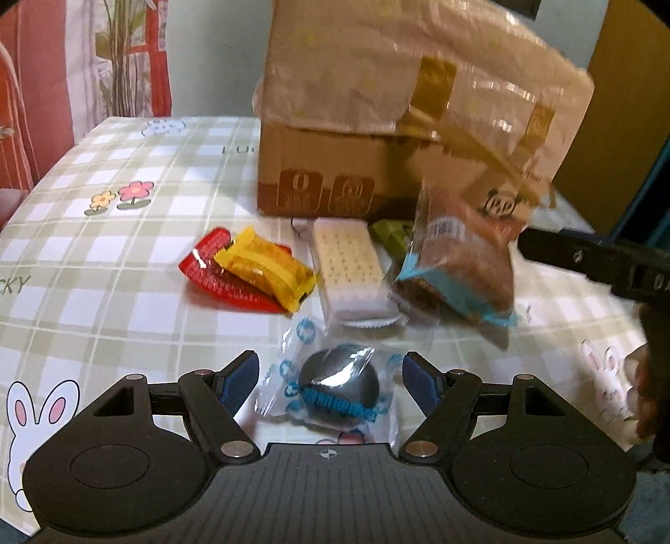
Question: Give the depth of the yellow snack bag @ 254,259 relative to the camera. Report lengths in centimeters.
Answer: 21 centimeters

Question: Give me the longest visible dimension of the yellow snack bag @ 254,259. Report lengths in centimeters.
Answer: 6 centimeters

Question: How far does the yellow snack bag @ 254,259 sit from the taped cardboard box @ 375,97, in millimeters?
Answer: 145 millimeters

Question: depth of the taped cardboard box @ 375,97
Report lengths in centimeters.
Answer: 19 centimeters

